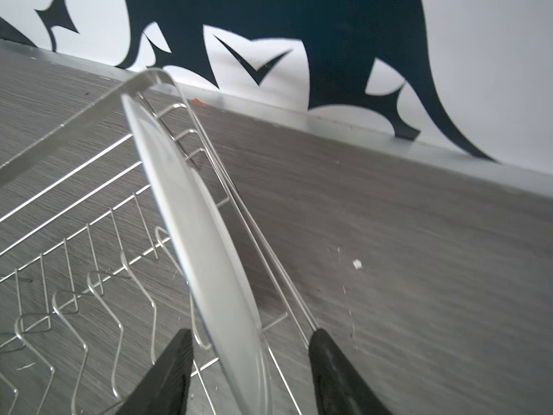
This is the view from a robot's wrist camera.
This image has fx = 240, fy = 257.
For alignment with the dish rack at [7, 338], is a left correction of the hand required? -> Yes
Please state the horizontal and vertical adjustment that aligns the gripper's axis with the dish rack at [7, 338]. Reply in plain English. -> To line the gripper up with the dish rack at [7, 338] in its own frame, it should move 11 in to the left and 6 in down.
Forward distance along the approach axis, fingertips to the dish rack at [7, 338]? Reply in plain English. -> For the fingertips to be even with the dish rack at [7, 338], the arm must advance 5 in.
